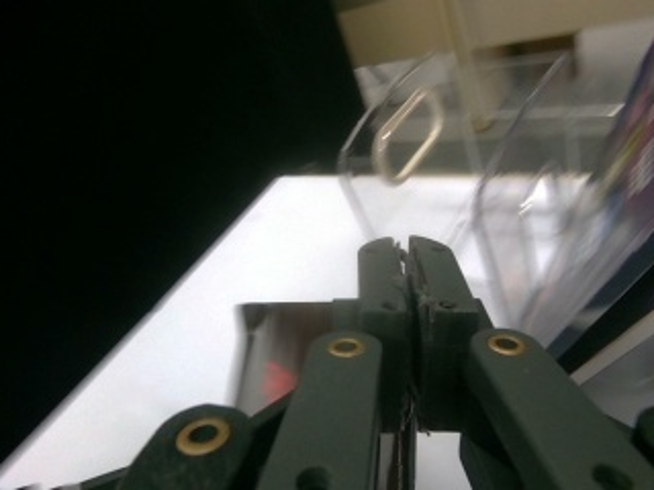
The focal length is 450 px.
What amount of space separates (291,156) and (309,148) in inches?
3.03

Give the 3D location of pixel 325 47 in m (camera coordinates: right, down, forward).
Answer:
(-0.001, -0.599, 1.350)

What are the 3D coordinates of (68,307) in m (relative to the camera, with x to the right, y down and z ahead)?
(-0.670, 0.163, 1.206)

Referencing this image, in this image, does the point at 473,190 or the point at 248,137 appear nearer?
the point at 473,190

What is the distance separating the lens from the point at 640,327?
136mm

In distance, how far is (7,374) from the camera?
3.723ft

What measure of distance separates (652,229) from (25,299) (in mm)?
1320

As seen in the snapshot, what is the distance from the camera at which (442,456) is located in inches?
9.61

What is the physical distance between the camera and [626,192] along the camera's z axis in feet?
0.529

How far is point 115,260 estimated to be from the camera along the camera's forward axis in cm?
127.5

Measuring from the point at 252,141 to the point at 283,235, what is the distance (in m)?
1.145

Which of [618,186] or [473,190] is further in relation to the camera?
[473,190]

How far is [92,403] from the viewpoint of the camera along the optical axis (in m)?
0.417

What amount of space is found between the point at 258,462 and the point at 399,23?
5.774 ft

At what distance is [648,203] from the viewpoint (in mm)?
125

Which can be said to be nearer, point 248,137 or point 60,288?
point 60,288

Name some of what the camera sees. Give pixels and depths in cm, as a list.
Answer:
- holder [460, 131]: 35.3 cm

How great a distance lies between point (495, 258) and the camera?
0.788ft
